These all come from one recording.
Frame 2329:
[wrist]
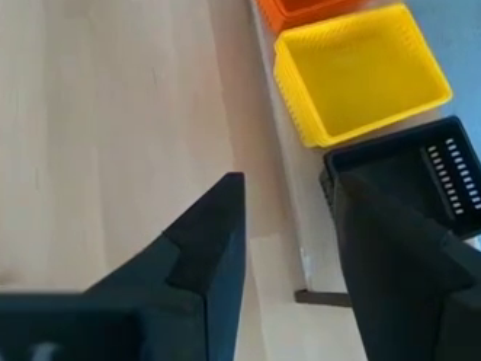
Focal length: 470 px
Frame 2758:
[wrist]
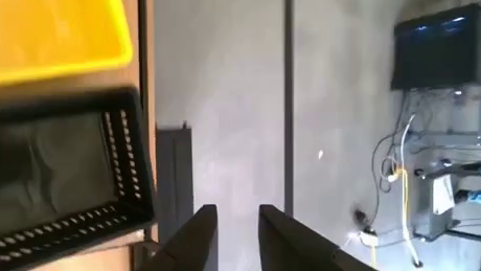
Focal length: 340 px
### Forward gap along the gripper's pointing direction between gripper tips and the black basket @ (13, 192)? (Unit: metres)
About 0.156 m

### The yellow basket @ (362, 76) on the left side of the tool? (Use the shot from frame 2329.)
Nope

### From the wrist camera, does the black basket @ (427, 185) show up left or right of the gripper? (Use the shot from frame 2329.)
Right

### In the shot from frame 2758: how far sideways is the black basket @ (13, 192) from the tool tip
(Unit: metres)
Left by 0.166 m

